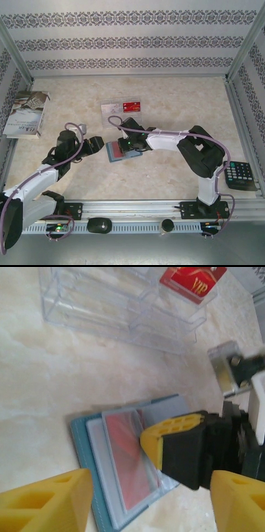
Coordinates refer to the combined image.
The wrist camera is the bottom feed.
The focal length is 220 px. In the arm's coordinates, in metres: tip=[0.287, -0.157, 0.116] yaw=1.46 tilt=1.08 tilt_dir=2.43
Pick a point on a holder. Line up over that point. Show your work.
Holder: at (82, 435)
Going straight down, the gripper lands at: (50, 481)
Gap right in the picture ~ 0.015 m
Gap up in the picture ~ 0.035 m
Picture right, in the arm's axes = (cos(yaw), sin(yaw)) = (cos(1.46), sin(1.46)) = (0.111, 0.994)
Picture up, in the arm's axes = (-sin(yaw), cos(yaw)) = (-0.994, 0.111)
Move = gap right * picture right + gap up * picture up = 0.015 * (0.111, 0.994) + 0.035 * (-0.994, 0.111) = (-0.033, 0.019) m
Target = tip + move = (0.287, -0.157) + (-0.033, 0.019) = (0.254, -0.138) m
Distance to move = sqrt((-0.033)**2 + 0.019**2) = 0.038 m
Already lined up (within 0.02 m)? 0.038 >= 0.02, so no
